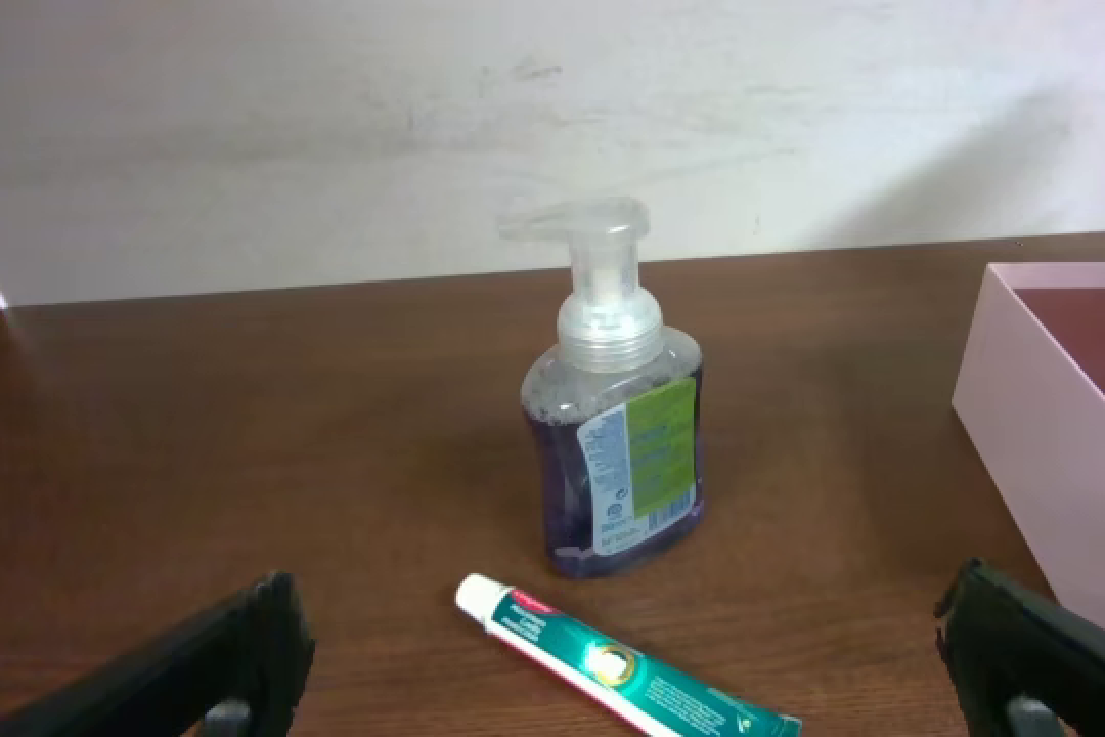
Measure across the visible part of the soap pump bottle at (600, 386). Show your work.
Real size ≈ 7.2 cm
Edge pixels: (523, 397), (700, 374)
Size in pixels = √((700 - 523)² + (397 - 374)²) = 178 px
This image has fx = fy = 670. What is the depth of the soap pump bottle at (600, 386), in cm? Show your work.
Distance from the camera = focal length · real size / size in pixels = 670 · 7.2 / 178 = 27.1 cm
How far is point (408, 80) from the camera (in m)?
0.53
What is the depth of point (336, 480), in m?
0.38
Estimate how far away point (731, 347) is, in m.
0.48
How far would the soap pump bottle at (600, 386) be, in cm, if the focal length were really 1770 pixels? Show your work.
Distance from the camera = focal length · real size / size in pixels = 1770 · 7.2 / 178 = 71.6 cm
